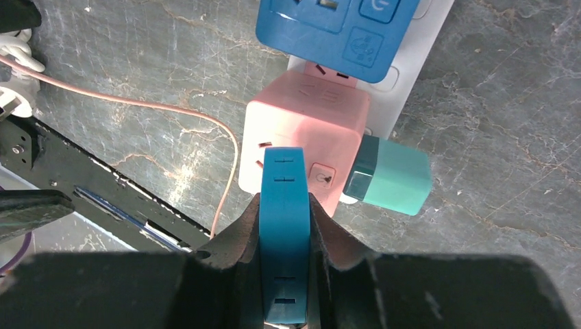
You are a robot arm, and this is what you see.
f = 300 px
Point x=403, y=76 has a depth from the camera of 17.7 cm.
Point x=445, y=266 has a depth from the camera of 3.3 cm.
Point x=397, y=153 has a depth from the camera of 17.1 cm.
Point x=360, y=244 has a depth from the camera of 8.4 cm.
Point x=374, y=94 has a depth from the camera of 18.4 cm.
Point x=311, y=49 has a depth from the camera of 12.3 cm.
